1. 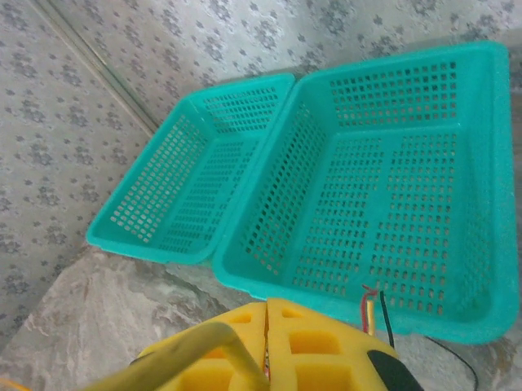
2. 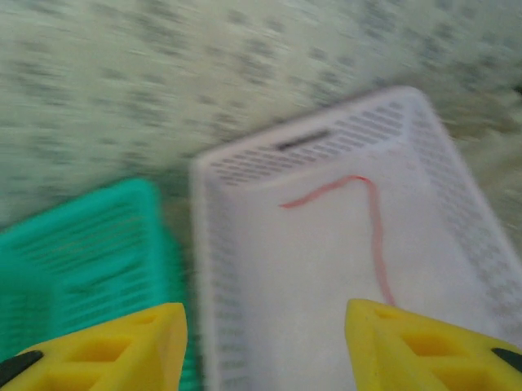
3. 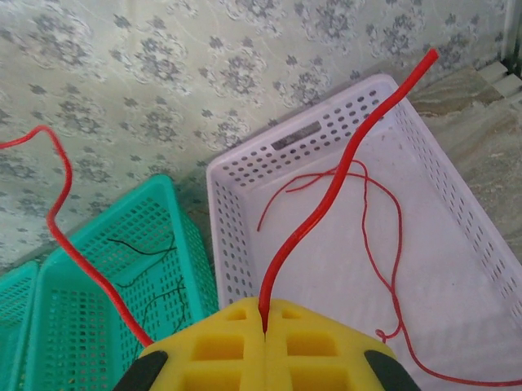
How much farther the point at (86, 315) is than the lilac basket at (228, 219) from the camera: 6.7 cm.
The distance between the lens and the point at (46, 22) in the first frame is 64.1 cm.
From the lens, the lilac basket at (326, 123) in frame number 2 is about 34.6 cm away.
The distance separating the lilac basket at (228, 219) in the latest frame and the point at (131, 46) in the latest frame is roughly 22.2 cm.
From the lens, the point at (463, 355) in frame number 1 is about 28.6 cm away.
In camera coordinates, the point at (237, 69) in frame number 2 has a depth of 29.4 cm.
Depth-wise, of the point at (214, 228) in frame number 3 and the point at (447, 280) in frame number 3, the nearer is the point at (447, 280) in frame number 3.
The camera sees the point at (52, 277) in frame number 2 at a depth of 43.9 cm.
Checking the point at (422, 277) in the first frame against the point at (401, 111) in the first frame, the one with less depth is the point at (422, 277) in the first frame.
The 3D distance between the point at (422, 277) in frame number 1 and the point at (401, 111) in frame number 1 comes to 24.6 cm.
